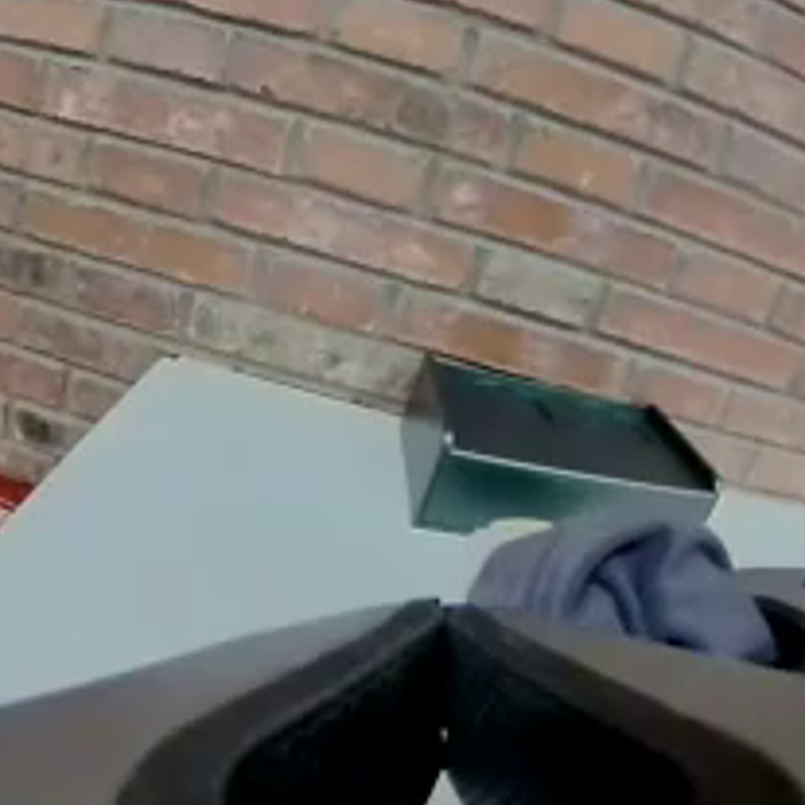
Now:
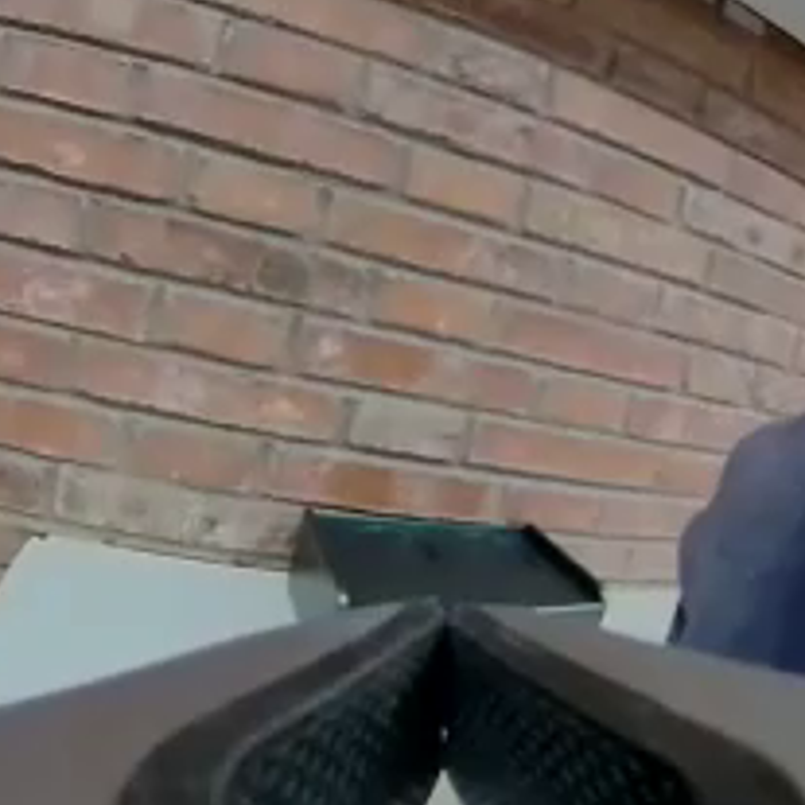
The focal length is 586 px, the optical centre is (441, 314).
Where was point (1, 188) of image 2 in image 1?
[148, 21]
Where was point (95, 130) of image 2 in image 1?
out of view
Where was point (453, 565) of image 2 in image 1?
[567, 431]
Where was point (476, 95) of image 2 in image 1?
out of view
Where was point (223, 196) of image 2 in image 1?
[366, 31]
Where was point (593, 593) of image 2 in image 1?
[709, 484]
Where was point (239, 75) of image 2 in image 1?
out of view
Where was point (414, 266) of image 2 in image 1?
[560, 116]
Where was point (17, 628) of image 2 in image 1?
[136, 435]
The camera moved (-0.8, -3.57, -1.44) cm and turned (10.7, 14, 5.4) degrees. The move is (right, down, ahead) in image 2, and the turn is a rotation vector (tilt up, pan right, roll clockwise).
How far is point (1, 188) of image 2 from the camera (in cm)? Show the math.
Match in image 1: (148, 21)
Lens distortion: too large to triangulate
Depth ≈ 41.8 cm
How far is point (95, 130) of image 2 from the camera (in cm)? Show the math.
Match in image 1: out of view, so can't triangulate
Depth ≈ 43.6 cm
